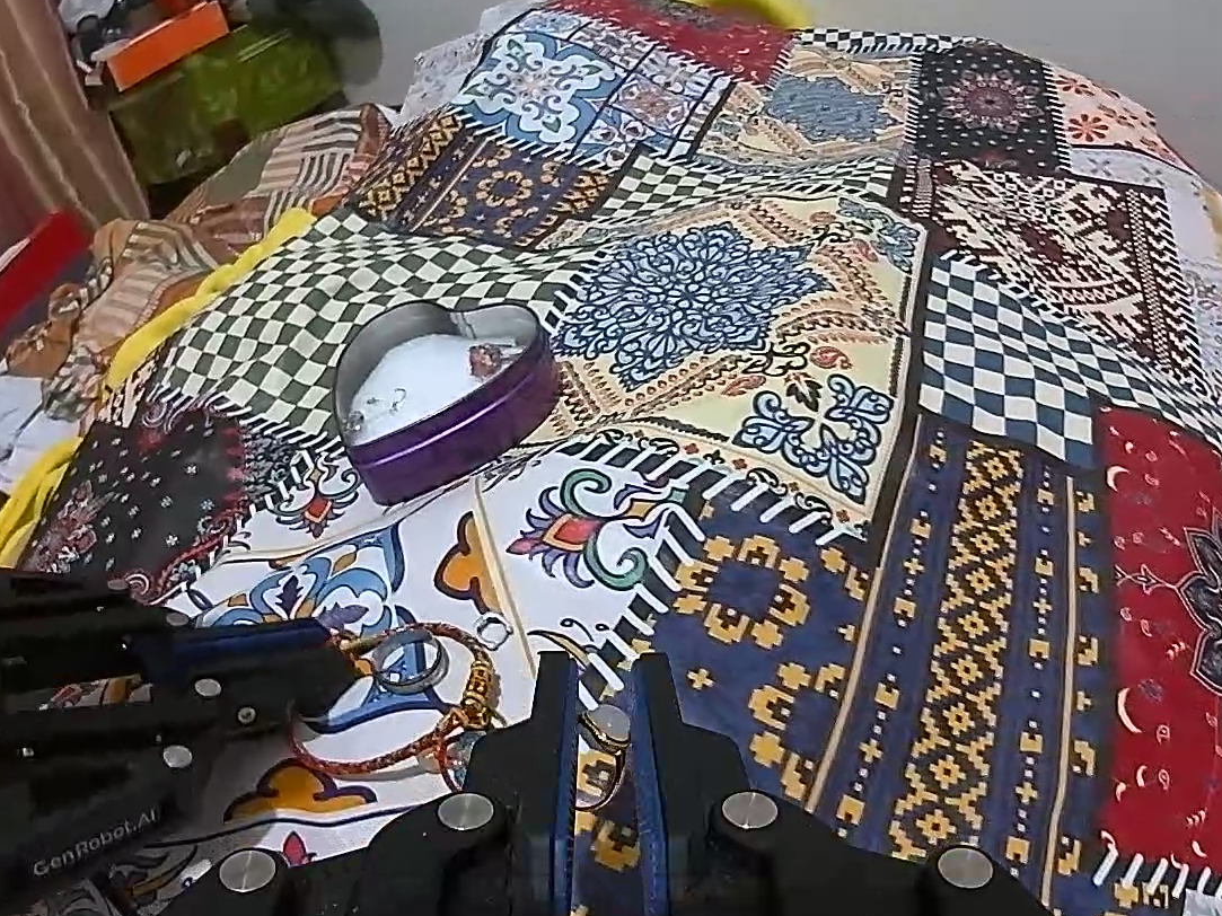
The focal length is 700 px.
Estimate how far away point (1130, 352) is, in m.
0.31
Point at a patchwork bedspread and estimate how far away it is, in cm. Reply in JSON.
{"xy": [923, 433], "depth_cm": 24.5}
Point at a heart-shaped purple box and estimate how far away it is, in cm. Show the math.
Position in the image: (453, 443)
Endpoints: (340, 428), (549, 342)
Size in pixels = sqrt((549 - 340)^2 + (428 - 342)^2) = 226 px
Physical size ≈ 9.6 cm
Depth = focal length * physical size / size in pixels = 700 * 9.6 / 226 = 29.7 cm
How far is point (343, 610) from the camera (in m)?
0.21
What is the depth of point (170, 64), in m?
1.08
